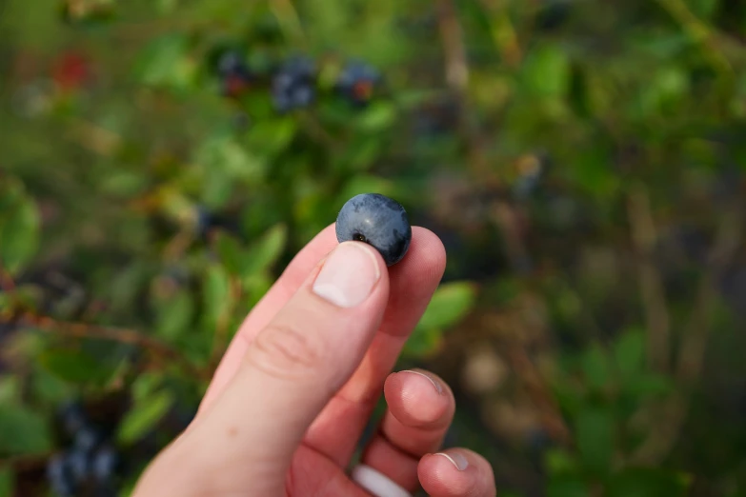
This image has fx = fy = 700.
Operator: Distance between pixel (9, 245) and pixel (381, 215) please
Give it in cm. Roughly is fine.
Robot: 12 centimeters.
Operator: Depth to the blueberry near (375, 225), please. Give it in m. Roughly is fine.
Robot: 0.14 meters.
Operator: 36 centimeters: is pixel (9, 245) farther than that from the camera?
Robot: No.
